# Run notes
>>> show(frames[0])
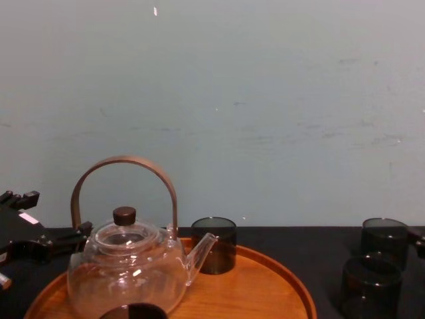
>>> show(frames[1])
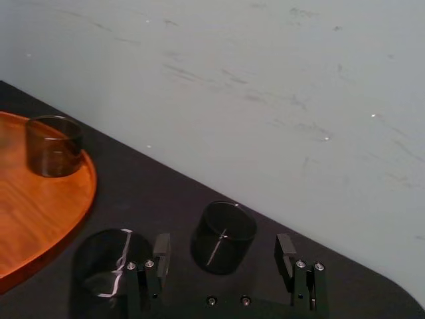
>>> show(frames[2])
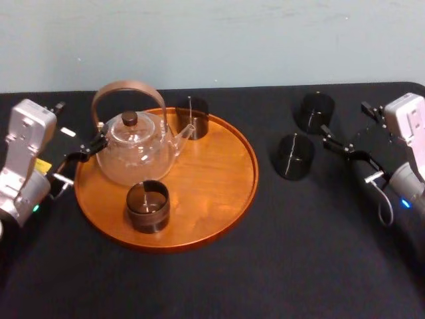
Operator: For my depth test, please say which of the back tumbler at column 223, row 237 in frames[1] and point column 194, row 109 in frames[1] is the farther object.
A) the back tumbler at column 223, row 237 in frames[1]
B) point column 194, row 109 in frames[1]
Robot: B)
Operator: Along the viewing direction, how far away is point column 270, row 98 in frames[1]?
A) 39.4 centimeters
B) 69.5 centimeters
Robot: A)
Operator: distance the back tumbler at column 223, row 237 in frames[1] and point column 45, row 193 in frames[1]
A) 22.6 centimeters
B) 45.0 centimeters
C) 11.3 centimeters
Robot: A)
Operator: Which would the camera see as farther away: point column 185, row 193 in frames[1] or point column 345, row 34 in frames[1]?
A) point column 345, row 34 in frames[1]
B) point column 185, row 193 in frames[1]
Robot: B)
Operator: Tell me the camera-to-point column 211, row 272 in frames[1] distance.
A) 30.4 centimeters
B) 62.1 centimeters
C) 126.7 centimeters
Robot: A)
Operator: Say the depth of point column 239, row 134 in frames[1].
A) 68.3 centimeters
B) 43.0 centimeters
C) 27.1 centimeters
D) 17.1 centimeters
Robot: B)
